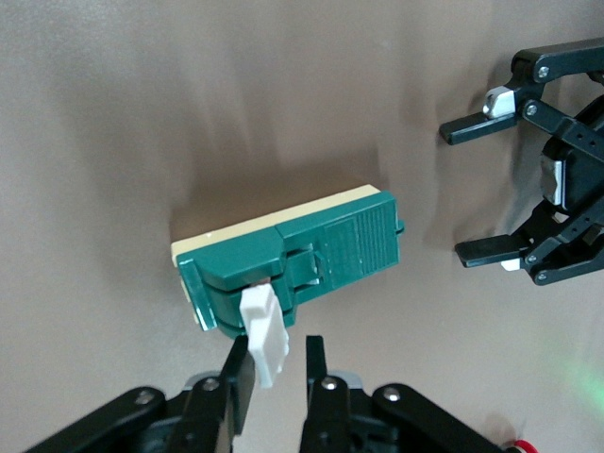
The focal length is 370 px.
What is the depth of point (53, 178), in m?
0.162
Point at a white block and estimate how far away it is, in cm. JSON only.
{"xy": [260, 309], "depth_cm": 15.2}
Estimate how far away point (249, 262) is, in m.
0.166
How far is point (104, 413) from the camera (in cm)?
10.3
